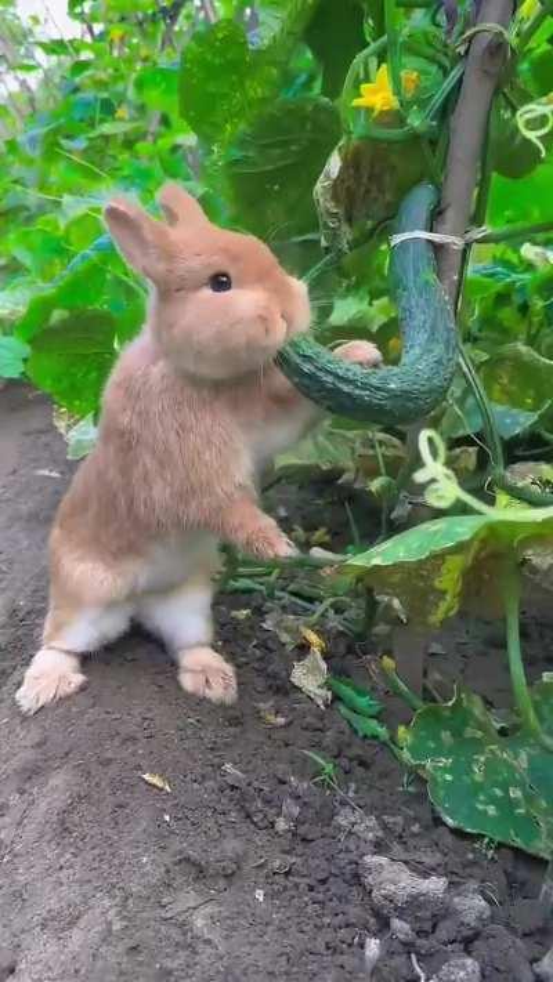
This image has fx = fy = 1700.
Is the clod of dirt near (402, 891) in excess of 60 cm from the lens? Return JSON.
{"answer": true}
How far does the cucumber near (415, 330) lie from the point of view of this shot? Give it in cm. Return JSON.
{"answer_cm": 94.0}
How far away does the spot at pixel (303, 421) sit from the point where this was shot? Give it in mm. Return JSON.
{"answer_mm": 1025}
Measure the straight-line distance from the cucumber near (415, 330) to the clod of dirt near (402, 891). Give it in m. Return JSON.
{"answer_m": 0.311}
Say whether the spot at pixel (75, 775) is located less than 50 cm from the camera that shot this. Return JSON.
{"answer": false}
